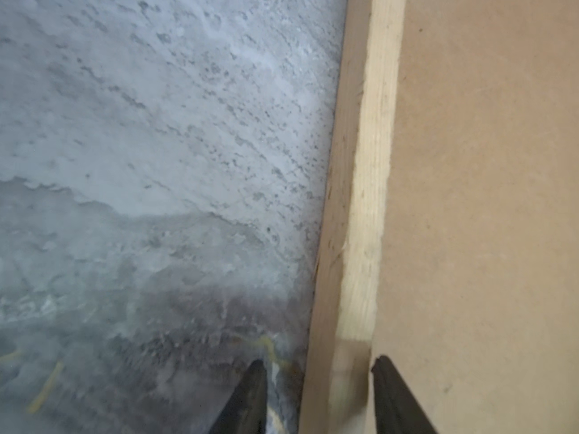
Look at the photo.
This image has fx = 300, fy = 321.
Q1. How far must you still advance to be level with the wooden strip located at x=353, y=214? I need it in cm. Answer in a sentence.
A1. The approach-axis offset between the TCP and the wooden strip located at x=353, y=214 is 2.2 cm.

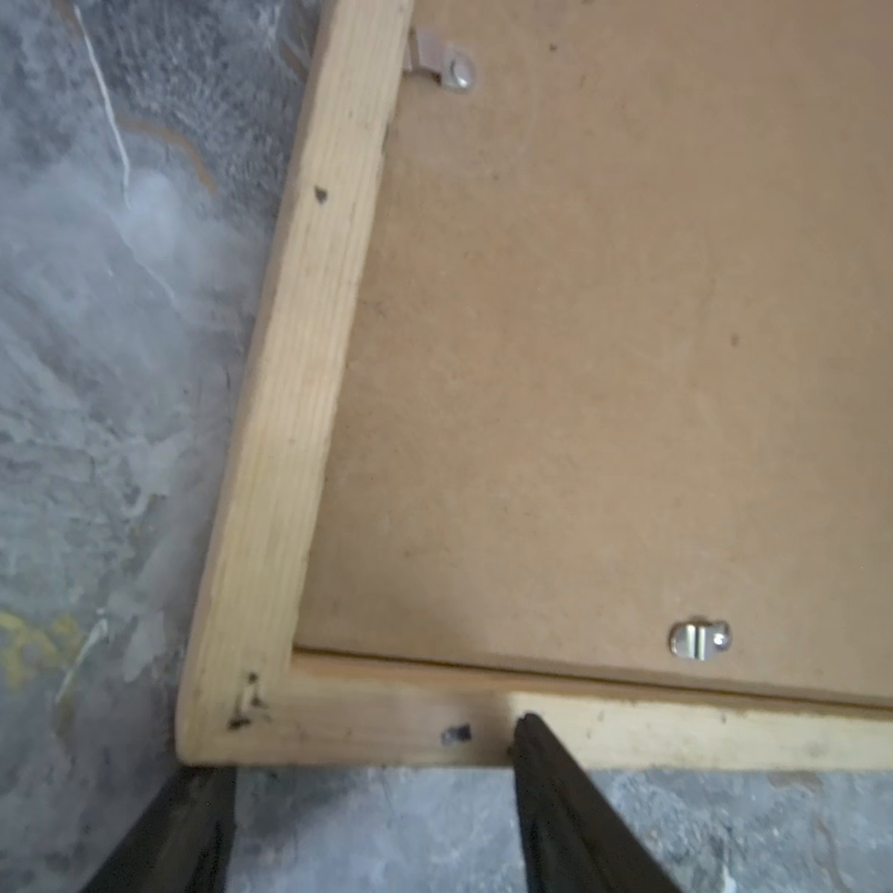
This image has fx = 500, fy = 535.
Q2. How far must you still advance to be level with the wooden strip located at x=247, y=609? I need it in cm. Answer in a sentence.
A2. The approach-axis offset between the TCP and the wooden strip located at x=247, y=609 is 0.6 cm.

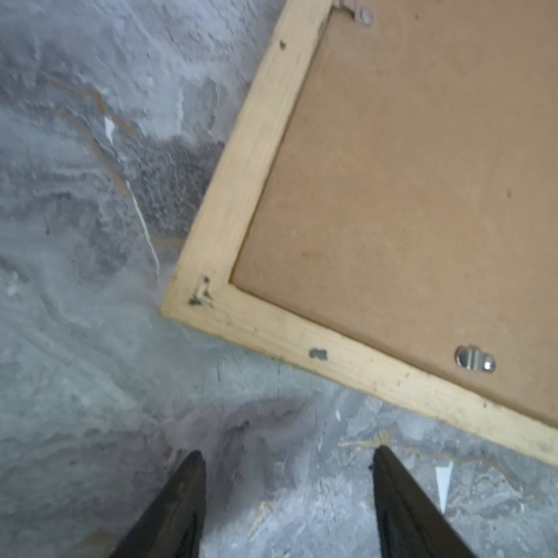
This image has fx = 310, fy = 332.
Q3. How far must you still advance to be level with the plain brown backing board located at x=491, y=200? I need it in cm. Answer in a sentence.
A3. The approach-axis offset between the TCP and the plain brown backing board located at x=491, y=200 is 8.3 cm.

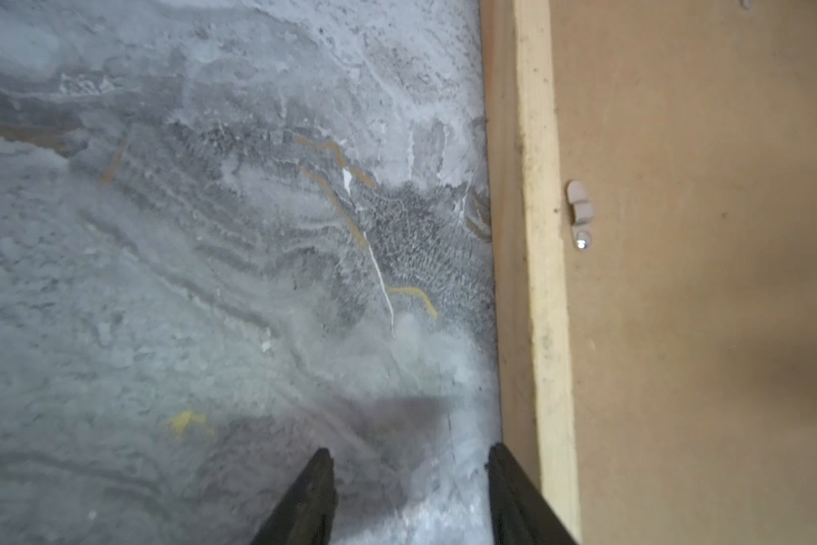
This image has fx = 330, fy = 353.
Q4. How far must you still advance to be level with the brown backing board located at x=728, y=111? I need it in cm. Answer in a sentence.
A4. The approach-axis offset between the TCP and the brown backing board located at x=728, y=111 is 9.7 cm.

